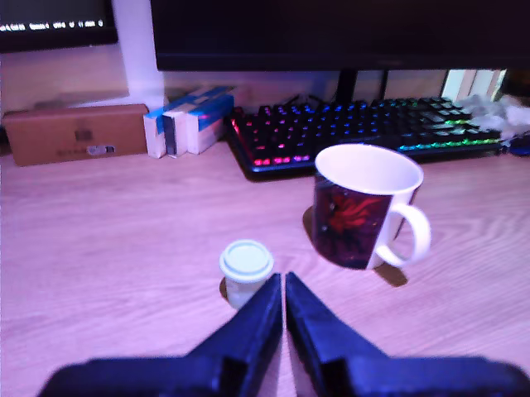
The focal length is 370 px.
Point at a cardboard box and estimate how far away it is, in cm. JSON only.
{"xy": [103, 131], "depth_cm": 40.1}
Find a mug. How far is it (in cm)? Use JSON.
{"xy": [365, 222], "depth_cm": 26.4}
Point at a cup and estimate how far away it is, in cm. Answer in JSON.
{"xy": [245, 262], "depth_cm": 22.7}
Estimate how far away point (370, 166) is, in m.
0.323
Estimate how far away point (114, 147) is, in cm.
40.6
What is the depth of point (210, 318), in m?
0.237
